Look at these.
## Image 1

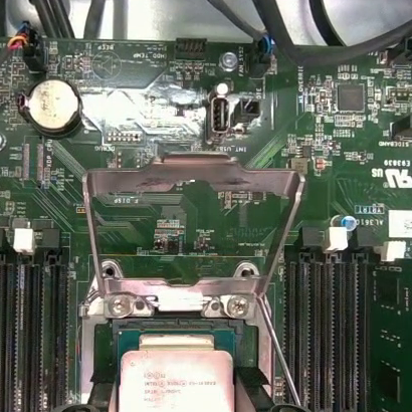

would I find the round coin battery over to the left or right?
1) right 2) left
2
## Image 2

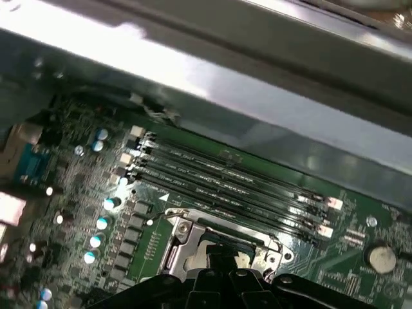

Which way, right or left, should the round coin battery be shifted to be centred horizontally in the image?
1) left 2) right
1
